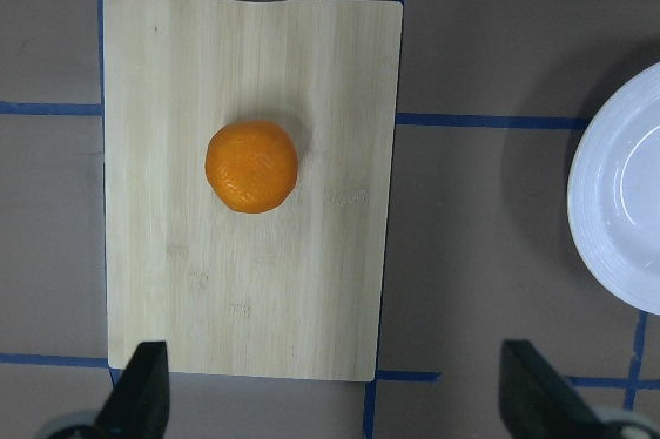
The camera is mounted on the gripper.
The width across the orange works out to 69 millimeters.
